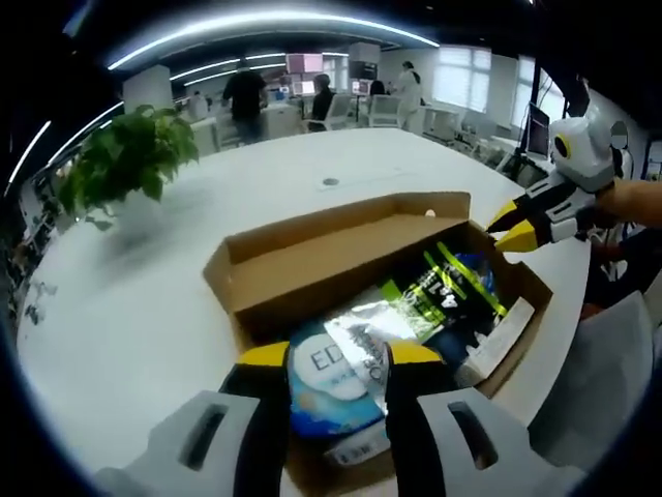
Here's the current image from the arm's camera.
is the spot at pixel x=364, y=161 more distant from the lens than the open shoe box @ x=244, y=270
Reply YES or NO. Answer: YES
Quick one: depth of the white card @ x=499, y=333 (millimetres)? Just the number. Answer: 153
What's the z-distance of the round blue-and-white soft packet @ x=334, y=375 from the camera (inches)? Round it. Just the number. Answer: 7
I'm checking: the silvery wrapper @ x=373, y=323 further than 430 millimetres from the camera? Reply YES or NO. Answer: NO
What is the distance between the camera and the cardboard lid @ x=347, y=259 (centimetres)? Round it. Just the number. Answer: 21
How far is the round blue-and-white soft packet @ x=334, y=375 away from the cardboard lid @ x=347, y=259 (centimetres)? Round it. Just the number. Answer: 11
